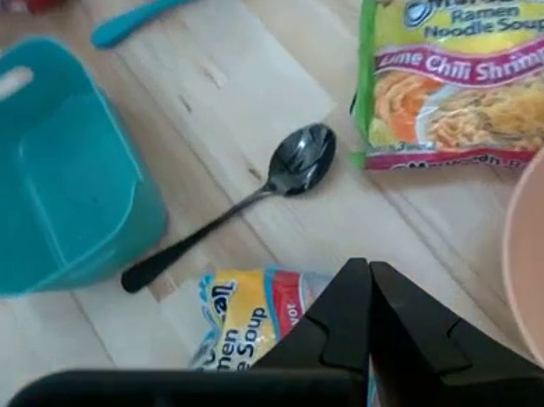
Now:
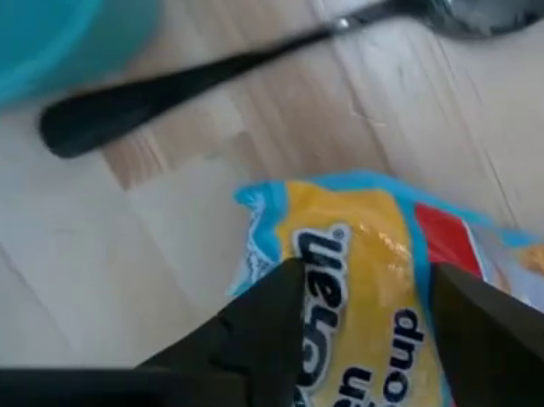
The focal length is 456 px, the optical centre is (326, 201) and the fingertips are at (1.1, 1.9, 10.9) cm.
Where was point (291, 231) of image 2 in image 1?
[211, 286]
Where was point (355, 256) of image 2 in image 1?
[238, 291]
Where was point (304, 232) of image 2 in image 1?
[215, 285]
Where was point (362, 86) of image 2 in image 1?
[258, 228]
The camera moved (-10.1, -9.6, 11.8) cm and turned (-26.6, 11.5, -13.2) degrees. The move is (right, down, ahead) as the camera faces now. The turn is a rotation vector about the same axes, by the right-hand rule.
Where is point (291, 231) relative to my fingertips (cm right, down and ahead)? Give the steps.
In image 1: (211, 286)
Lens distortion: small
With the camera's turn undone = (211, 286) rotated by (26.6, -11.5, 13.2) degrees = (107, 25)
Shift in y = 25 - 231 = -206 px
Pixels from centre = 25 - 201 = -176 px
Depth = (focal length * move down - pixels from centre * move ahead) / shift = (456 * (-9.6) - (-176) * 11.8) / (-206) = (-4377.6 - (-2076.8)) / (-206) = -2300.8 / (-206) = 11.2 cm
Right of the camera = (x - centre x) * depth / focal length = (291 - 326) * 11.2 / 456 = -0.9 cm
Down from the camera = (y - centre y) * depth / focal length = (231 - 201) * 11.2 / 456 = 0.7 cm
Offset = (right, down, depth) - fingertips = (-0.9, 0.7, 11.2) - (1.1, 1.9, 10.9) = (-2.0, -1.2, 0.3) cm
Between the fingers? maybe
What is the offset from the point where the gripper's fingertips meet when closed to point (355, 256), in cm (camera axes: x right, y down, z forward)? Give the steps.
In image 1: (238, 291)
Lens distortion: small
With the camera's turn undone = (238, 291) rotated by (26.6, -11.5, 13.2) degrees = (138, 38)
Shift in y = 38 - 256 = -218 px
Pixels from centre = 38 - 201 = -163 px
Depth = (focal length * move down - pixels from centre * move ahead) / shift = (456 * (-9.6) - (-163) * 11.8) / (-218) = (-4377.6 - (-1923.4)) / (-218) = -2454.2 / (-218) = 11.3 cm
Right of the camera = (x - centre x) * depth / focal length = (355 - 326) * 11.3 / 456 = 0.7 cm
Down from the camera = (y - centre y) * depth / focal length = (256 - 201) * 11.3 / 456 = 1.4 cm
Offset = (right, down, depth) - fingertips = (0.7, 1.4, 11.3) - (1.1, 1.9, 10.9) = (-0.4, -0.5, 0.4) cm
Between the fingers? maybe
